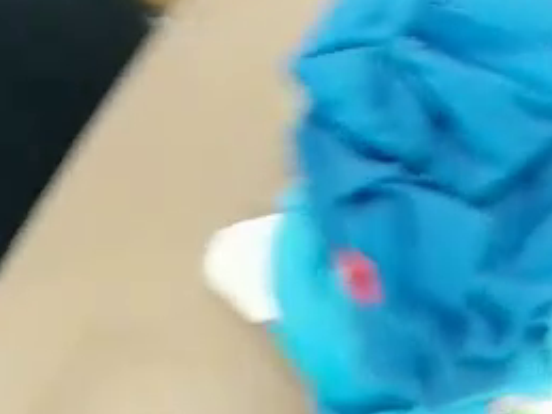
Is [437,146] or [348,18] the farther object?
[348,18]

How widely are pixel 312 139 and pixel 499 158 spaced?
0.377ft

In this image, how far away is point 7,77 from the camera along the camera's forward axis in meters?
0.649

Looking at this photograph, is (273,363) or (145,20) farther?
(145,20)

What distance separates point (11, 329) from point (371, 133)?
0.301 metres

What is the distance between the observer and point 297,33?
0.598 metres

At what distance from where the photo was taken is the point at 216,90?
0.587 metres

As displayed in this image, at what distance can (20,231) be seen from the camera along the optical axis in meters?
0.743

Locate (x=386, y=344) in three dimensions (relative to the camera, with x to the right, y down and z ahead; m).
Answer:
(0.060, 0.075, 0.411)

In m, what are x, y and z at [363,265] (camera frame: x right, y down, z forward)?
(0.046, 0.031, 0.406)

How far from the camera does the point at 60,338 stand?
1.702 feet

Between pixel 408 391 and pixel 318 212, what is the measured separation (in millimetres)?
113

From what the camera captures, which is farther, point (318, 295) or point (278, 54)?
point (278, 54)

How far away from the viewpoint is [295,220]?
1.508 feet

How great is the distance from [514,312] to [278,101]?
0.271m

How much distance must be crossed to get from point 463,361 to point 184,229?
0.771 ft

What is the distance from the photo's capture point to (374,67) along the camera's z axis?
1.350 feet

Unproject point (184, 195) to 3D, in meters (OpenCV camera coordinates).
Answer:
(-0.066, -0.009, 0.551)

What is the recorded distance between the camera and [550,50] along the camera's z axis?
1.239ft

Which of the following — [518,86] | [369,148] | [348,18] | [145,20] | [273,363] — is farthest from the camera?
[145,20]

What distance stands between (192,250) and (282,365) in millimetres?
105

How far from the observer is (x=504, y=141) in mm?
361

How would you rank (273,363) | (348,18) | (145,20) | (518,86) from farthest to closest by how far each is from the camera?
(145,20) → (273,363) → (348,18) → (518,86)
